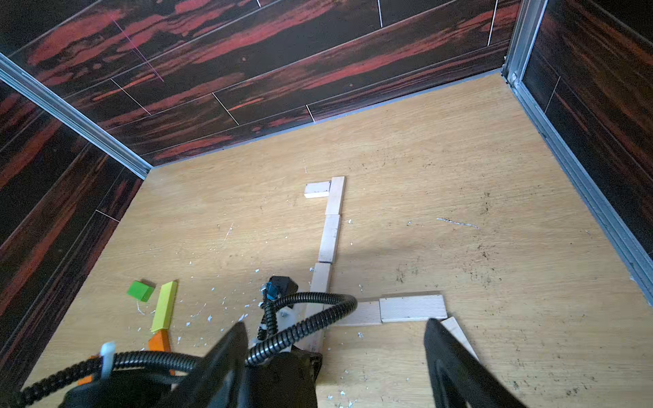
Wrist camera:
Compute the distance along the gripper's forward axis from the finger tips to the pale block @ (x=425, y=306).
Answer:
about 6.4 inches
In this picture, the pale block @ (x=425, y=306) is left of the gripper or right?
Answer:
right
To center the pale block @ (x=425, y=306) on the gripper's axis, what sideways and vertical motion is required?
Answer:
5.2 inches right, 7.0 inches down
